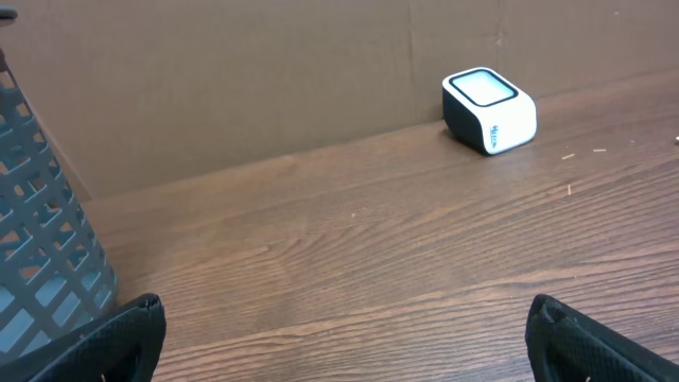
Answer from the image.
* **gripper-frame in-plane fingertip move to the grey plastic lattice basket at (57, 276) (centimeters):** 22.5 left / 10.7 down
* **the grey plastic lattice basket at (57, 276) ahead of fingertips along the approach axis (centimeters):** 14.2
